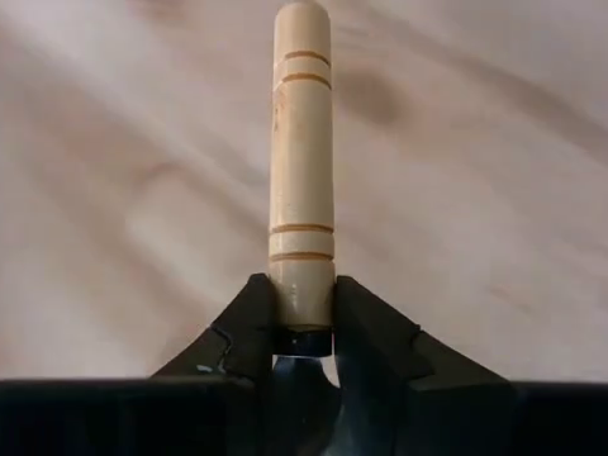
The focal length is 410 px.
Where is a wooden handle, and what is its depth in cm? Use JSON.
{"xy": [302, 210], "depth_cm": 10.0}
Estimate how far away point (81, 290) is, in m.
0.199
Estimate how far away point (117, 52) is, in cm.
20.1
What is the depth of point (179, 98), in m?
0.190
